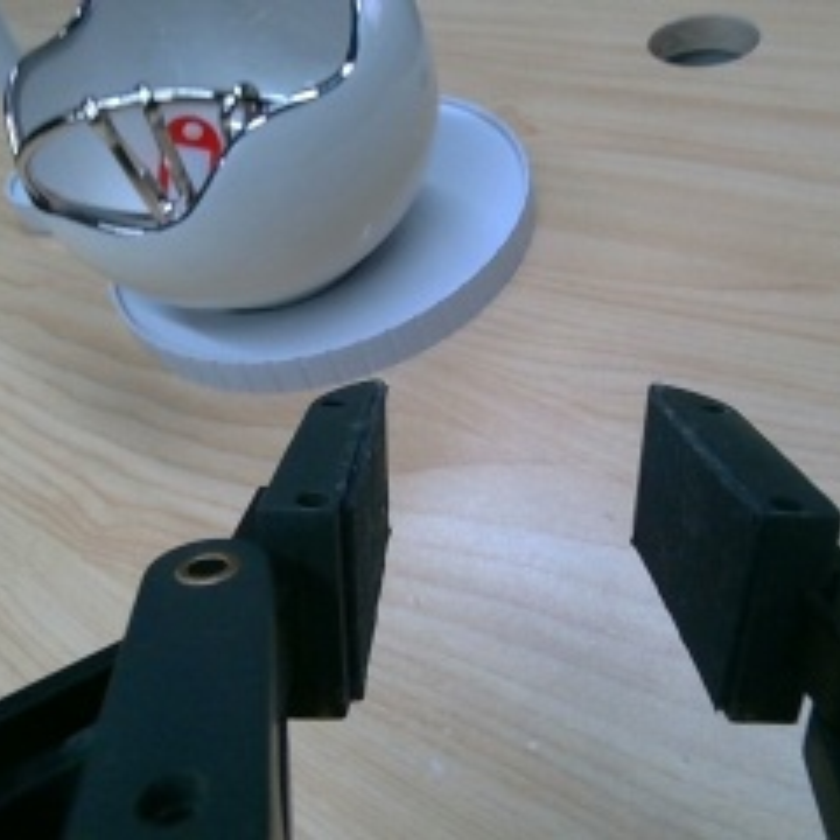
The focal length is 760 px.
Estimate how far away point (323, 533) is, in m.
0.076
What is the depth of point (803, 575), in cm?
7.5
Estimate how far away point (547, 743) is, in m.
0.173
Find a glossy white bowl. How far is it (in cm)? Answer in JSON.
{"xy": [302, 201], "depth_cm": 20.9}
